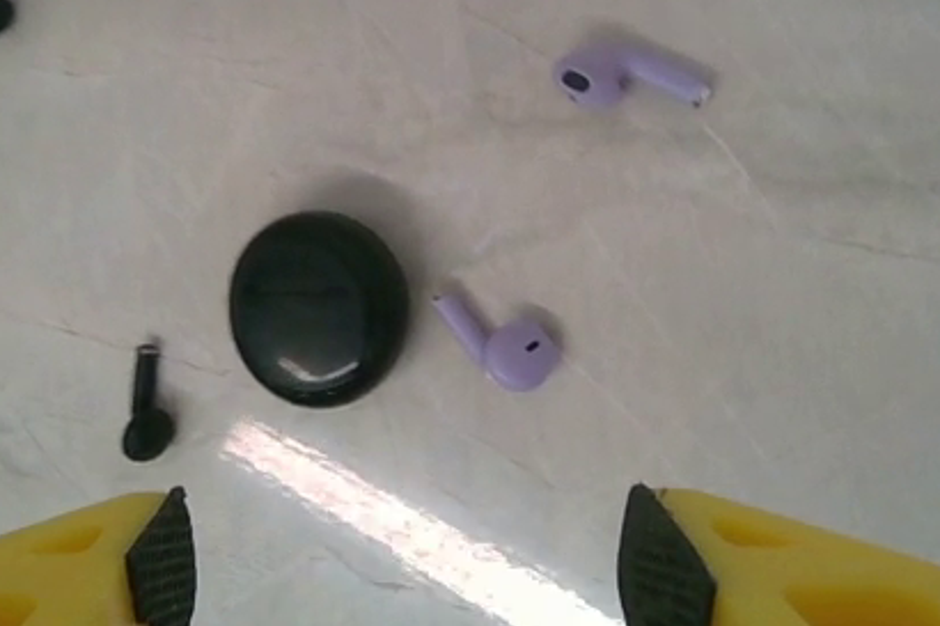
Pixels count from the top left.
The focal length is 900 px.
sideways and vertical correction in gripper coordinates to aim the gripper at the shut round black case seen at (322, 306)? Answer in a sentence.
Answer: To line the gripper up with the shut round black case seen at (322, 306) in its own frame, it should move 1.9 cm left and 4.8 cm down.
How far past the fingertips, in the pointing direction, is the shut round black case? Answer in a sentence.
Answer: Depth-wise, along the approach, the shut round black case lies in front of the fingers by 11.7 cm.
